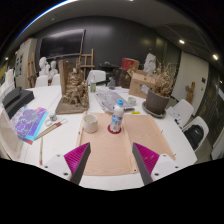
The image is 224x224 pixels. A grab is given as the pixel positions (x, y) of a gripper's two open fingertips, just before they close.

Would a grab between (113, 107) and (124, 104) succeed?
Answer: Yes

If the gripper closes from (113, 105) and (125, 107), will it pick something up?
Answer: Yes

